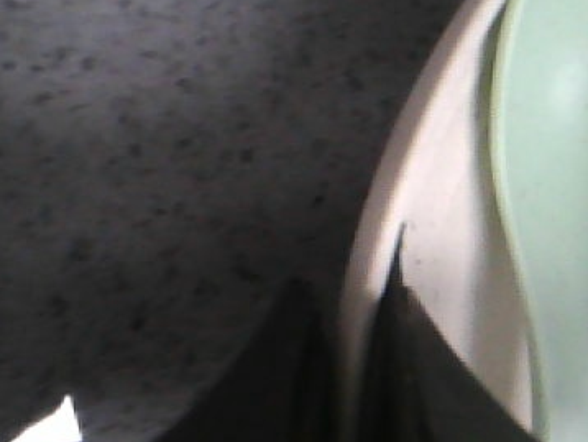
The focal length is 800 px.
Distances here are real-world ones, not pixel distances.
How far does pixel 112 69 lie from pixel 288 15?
0.139 feet

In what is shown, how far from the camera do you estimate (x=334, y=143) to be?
0.612 ft

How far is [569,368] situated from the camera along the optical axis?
0.171 meters

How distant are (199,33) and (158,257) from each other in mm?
47

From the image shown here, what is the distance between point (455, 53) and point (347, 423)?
5.7 centimetres

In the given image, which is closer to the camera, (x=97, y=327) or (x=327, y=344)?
(x=327, y=344)

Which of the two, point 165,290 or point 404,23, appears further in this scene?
point 404,23

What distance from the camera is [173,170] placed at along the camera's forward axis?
16.8 centimetres

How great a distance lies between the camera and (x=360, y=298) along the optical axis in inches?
4.56

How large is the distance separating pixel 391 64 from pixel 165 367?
0.287 feet

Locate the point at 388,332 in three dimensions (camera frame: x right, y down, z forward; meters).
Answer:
(0.013, 0.015, 0.108)

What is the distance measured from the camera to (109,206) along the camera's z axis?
0.531ft

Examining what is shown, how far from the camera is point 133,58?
163 millimetres

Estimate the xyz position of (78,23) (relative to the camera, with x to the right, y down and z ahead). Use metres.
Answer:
(-0.042, -0.038, 0.157)

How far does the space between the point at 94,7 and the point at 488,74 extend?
0.077 m

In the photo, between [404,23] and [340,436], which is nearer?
[340,436]

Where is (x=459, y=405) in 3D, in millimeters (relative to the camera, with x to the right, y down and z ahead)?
(18, 19, 86)

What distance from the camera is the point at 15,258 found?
15.4 centimetres

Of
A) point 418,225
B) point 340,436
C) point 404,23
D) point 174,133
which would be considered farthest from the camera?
point 404,23

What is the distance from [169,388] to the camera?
0.170m

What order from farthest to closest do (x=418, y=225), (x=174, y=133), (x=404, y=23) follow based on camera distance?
(x=404, y=23) → (x=174, y=133) → (x=418, y=225)

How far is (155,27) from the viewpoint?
0.165 m

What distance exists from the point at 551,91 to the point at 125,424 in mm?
107
